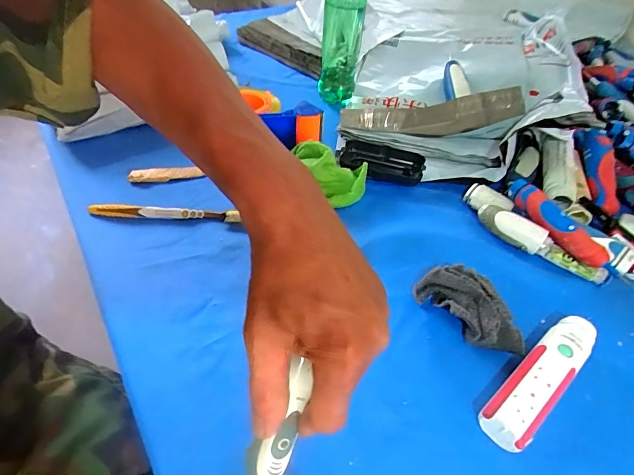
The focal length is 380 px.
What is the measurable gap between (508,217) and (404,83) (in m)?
0.343

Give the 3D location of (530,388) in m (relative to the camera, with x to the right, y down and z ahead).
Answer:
(0.168, 0.119, 0.298)

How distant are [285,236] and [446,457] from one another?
22.3cm

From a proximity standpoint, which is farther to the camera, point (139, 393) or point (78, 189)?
point (78, 189)

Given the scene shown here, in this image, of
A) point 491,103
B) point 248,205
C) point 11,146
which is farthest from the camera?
point 11,146

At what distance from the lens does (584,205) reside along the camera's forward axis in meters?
0.451

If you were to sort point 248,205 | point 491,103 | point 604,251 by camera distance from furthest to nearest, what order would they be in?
point 491,103 → point 604,251 → point 248,205

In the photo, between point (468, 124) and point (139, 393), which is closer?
point (139, 393)

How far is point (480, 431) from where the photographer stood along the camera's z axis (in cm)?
30.5

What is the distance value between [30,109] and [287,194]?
0.743 feet

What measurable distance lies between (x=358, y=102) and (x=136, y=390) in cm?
52.7

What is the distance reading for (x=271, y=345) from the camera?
0.213m

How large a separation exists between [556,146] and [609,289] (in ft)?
0.670

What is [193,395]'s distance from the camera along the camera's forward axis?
0.310m

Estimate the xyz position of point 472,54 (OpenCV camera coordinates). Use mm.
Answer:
(301, -354, 730)

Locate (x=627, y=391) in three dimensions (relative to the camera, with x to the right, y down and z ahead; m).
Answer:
(0.278, 0.138, 0.339)

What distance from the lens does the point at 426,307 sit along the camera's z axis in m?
0.381

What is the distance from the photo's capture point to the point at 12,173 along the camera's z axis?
143.6 cm

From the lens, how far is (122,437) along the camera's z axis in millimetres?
325

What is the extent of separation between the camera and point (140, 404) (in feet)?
1.007

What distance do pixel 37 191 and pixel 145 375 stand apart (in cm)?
140.6

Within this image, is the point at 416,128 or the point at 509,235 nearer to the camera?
the point at 509,235

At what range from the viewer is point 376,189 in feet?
1.660
